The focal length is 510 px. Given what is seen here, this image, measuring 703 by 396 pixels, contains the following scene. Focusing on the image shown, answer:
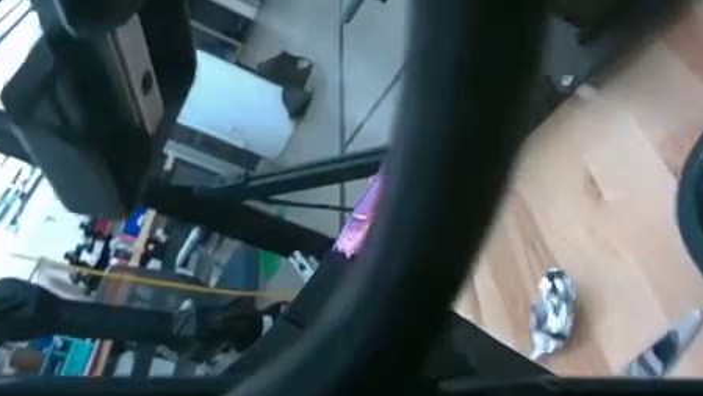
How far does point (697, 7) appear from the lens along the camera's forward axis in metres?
0.360

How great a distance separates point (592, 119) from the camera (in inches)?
15.97

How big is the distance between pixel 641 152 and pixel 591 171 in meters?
0.038

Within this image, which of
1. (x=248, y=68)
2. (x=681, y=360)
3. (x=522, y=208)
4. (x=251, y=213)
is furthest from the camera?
(x=248, y=68)

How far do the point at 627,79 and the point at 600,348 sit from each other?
0.643 ft

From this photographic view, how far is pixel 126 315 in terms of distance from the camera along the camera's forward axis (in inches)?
26.83

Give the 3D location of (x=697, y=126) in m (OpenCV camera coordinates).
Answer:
(0.210, -0.044, 0.329)

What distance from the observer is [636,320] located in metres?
0.319

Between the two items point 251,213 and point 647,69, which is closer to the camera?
point 647,69

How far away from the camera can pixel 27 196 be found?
431.8 cm

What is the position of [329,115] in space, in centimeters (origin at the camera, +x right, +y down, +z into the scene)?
(-16.9, -60.6, 371.5)

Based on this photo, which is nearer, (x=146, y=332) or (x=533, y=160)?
(x=533, y=160)

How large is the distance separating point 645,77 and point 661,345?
7.34 inches

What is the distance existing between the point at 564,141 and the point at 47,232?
4.789m

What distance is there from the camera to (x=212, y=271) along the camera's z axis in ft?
8.982

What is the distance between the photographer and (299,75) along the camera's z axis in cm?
443.2

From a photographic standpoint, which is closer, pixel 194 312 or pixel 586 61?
pixel 586 61

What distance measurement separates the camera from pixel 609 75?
0.407 meters

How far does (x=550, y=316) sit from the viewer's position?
1.197 feet

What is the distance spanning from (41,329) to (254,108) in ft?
12.455

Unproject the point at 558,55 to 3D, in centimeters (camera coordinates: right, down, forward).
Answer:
(16.7, -11.6, 42.7)

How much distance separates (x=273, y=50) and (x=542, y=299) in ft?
14.924

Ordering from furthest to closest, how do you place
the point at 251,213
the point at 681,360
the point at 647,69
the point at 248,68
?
the point at 248,68 → the point at 251,213 → the point at 647,69 → the point at 681,360
